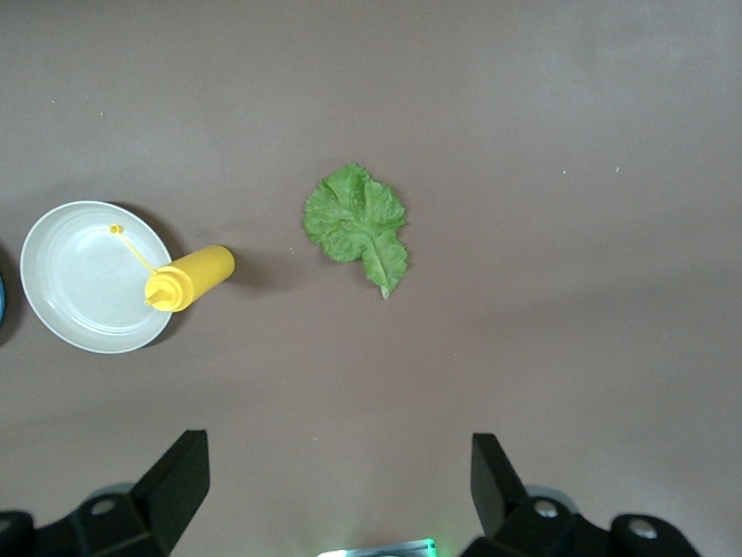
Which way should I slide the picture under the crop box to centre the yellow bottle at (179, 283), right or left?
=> right
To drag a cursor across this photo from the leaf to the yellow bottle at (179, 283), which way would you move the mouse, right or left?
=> left
